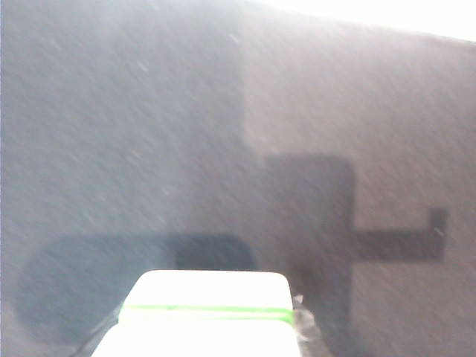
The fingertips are 22mm off the work surface.
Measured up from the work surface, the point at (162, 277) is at 25mm.
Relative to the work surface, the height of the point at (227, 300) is 35mm.
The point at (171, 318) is 40mm above the work surface.
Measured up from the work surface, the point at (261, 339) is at 45mm.
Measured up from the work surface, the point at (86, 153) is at 0mm.
